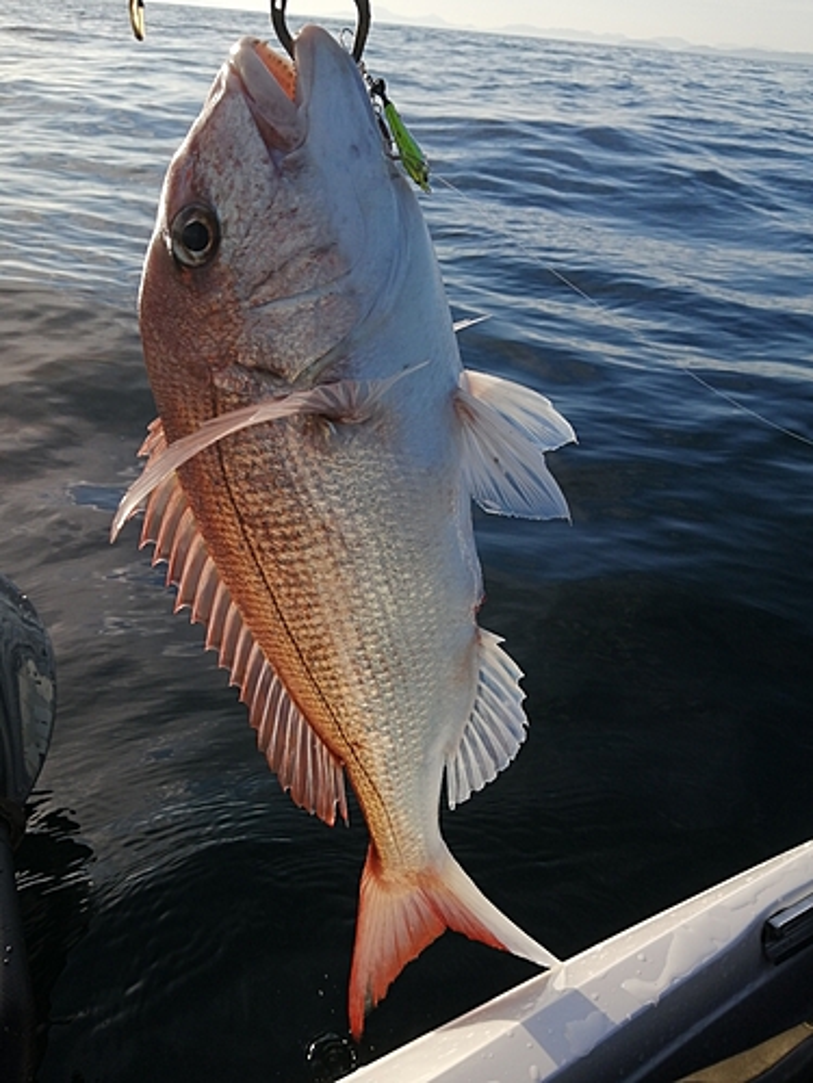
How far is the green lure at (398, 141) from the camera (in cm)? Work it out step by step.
Opposite edges: (365, 76), (430, 193)
Physical size ≈ 7.4 cm
Size in pixels = √((430 - 365)² + (193 - 76)²) = 134 px
Focal length ≈ 870 px
Distance = focal length × physical size / size in pixels = 870 × 7.4 / 134 = 48.0 cm
